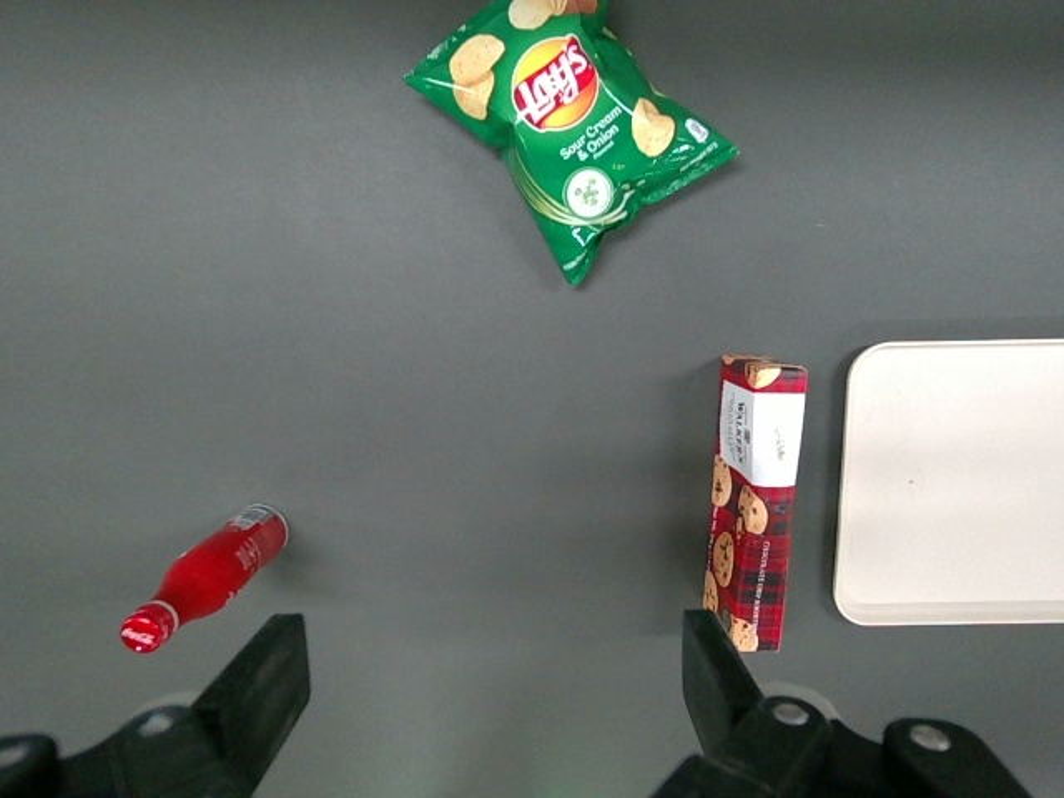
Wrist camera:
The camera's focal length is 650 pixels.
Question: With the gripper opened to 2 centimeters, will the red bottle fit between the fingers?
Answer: No

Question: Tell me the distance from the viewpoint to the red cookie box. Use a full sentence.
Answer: The photo places the red cookie box at a depth of 48.4 centimeters.

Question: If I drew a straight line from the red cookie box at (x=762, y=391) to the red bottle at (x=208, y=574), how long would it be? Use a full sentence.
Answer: Measured in 3D, the distance from the red cookie box at (x=762, y=391) to the red bottle at (x=208, y=574) is 43.4 centimeters.

